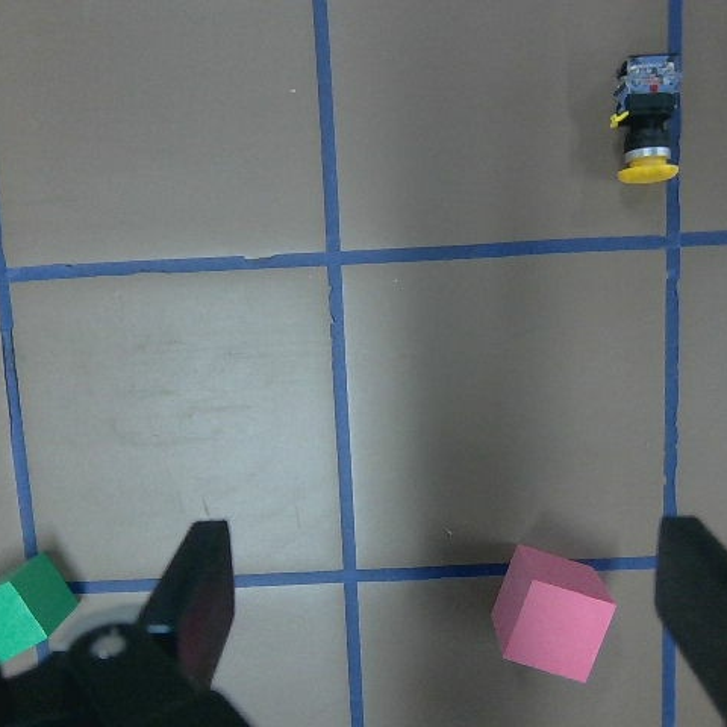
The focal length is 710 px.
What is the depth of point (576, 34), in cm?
48.0
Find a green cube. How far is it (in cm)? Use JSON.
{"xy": [14, 612], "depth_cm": 49.1}
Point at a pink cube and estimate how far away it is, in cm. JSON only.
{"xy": [553, 609], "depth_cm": 46.8}
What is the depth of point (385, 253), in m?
0.50
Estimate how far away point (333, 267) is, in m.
0.50
